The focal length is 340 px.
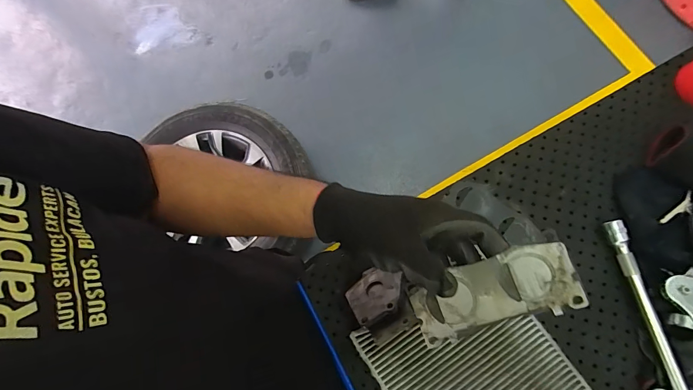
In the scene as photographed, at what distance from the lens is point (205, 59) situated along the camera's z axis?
165.0 centimetres

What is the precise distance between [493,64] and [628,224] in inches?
61.69

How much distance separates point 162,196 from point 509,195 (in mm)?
416

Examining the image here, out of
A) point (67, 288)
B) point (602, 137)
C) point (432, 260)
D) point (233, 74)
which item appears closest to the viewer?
point (67, 288)

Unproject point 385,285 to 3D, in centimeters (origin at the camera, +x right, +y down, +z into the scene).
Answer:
(4.6, 10.7, 40.4)

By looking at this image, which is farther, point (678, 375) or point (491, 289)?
point (678, 375)

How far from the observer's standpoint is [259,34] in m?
1.731

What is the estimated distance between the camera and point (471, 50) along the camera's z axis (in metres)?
1.772

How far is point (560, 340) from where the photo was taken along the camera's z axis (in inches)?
15.98

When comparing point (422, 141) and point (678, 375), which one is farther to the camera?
point (422, 141)

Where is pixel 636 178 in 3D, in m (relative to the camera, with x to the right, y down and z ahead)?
(0.379, -0.021, 0.446)

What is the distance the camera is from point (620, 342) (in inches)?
15.87

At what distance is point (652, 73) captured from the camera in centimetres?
48.3

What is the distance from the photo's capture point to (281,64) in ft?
5.421

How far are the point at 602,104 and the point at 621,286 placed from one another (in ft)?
0.805

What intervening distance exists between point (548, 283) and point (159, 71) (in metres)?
1.925

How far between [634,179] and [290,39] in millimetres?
1656

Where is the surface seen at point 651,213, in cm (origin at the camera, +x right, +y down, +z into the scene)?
(37.6, 2.3, 42.1)

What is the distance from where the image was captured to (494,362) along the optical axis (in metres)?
0.383

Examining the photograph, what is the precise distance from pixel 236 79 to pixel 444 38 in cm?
109.2

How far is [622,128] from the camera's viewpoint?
1.533ft

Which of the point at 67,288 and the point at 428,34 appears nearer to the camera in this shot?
the point at 67,288

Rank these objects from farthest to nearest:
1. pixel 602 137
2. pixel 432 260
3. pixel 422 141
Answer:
pixel 422 141 > pixel 602 137 > pixel 432 260
